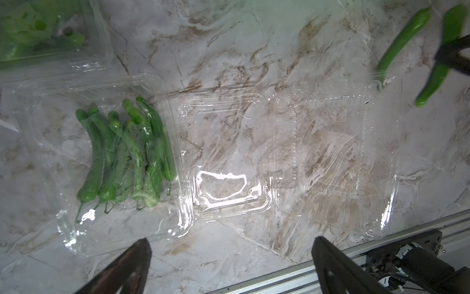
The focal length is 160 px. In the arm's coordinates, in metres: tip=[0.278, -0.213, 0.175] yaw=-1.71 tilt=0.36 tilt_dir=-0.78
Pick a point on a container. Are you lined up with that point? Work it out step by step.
Container: pixel (56, 138)
Spot straight below the gripper: (209, 166)
Offset right in the picture ≈ -0.189 m
Offset up in the picture ≈ 0.045 m
Picture right, in the arm's axes = (cos(yaw), sin(yaw)) = (cos(-1.71), sin(-1.71)) = (-0.139, -0.990)
Picture up, in the arm's axes = (-sin(yaw), cos(yaw)) = (0.990, -0.139)
Move = offset right × picture right + offset up × picture up = -0.189 × (-0.139, -0.990) + 0.045 × (0.990, -0.139) = (0.071, 0.181) m
Target = tip + move = (0.278, -0.213) + (0.071, 0.181) = (0.349, -0.032) m
Length of the move = √(0.071² + 0.181²) = 0.194 m
Lined up (within 0.02 m)? 0.194 ≥ 0.02, so no
